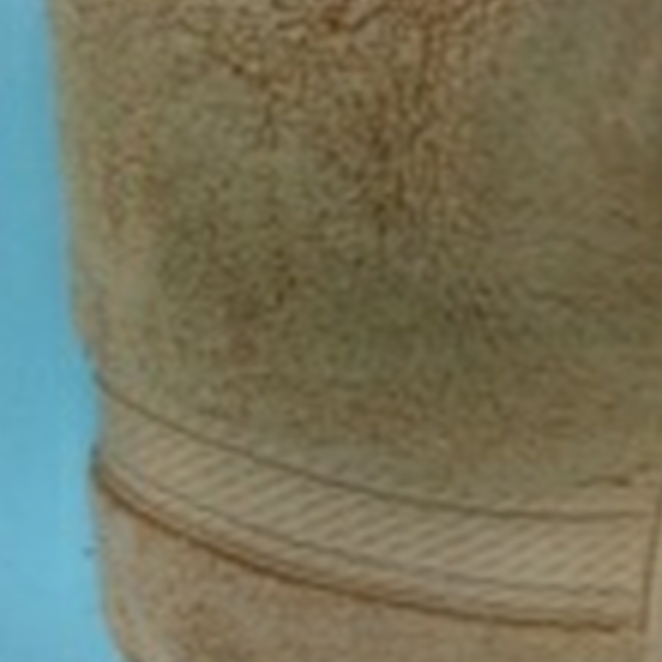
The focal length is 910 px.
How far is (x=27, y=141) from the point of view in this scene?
0.226m

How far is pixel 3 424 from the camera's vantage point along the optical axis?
25.8 cm

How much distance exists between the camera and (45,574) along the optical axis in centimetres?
27.3

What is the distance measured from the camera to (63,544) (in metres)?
0.269

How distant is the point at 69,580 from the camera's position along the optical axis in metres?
0.272

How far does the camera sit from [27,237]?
0.235 meters

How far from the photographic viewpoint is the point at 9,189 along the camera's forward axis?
0.231m
